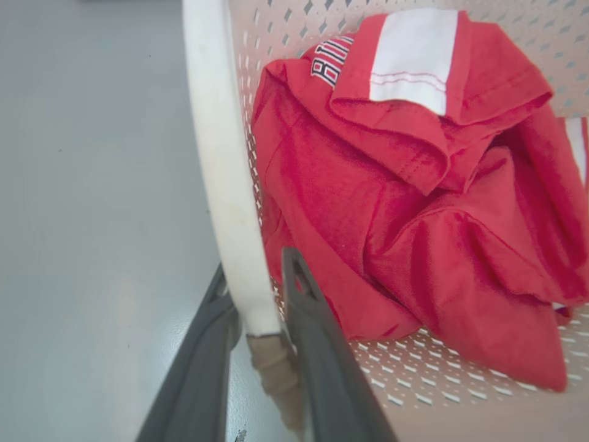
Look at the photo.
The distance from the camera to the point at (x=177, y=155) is 230 millimetres.
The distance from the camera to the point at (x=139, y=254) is 211 millimetres.
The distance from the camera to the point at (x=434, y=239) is 156 millimetres.
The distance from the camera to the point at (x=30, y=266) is 192 millimetres.
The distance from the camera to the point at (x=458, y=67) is 163 millimetres.
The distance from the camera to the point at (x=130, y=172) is 220 millimetres.
